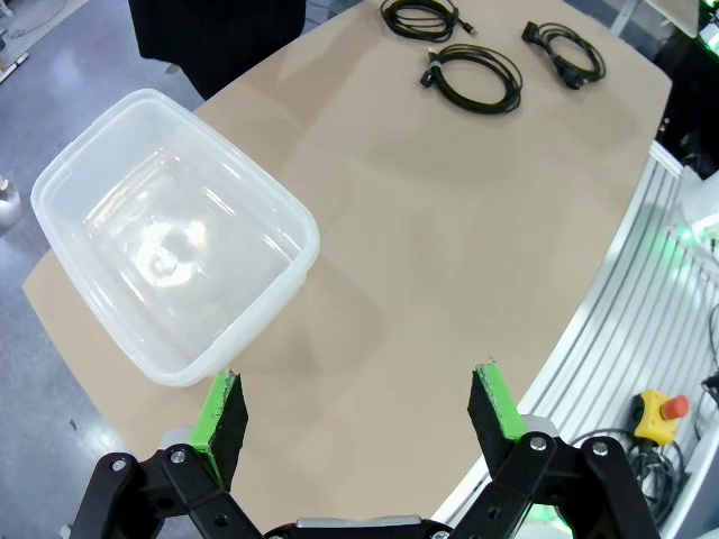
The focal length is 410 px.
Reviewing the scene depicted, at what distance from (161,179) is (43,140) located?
1885 mm

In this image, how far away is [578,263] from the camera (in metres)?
0.493

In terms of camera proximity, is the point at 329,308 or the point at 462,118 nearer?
the point at 329,308

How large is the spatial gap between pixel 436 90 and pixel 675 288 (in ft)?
2.032

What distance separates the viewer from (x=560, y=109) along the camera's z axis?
23.23 inches

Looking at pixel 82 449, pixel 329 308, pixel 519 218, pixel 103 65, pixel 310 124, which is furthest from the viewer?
pixel 103 65

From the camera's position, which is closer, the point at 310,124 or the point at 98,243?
the point at 98,243

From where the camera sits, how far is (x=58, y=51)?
185.0cm

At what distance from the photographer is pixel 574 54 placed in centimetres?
65.5

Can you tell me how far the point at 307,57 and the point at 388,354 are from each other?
48.5cm

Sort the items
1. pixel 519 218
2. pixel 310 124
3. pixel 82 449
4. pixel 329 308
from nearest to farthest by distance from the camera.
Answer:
1. pixel 329 308
2. pixel 519 218
3. pixel 310 124
4. pixel 82 449

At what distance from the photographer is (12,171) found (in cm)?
154.4

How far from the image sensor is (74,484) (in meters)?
1.109

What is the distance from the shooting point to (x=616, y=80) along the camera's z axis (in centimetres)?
64.0

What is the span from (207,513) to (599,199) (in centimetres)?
62.8

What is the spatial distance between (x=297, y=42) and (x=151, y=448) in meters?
0.649

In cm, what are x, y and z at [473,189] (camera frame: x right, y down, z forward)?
(15.4, -11.7, 52.2)

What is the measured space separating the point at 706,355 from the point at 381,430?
28.45 inches

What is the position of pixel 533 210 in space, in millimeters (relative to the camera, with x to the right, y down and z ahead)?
(239, -90, 517)

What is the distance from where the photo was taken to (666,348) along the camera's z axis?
2.003ft

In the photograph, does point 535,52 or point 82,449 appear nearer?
point 535,52

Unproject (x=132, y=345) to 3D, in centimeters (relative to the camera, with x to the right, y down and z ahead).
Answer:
(-20.0, 6.1, 31.9)

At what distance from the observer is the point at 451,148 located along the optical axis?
1.782 ft
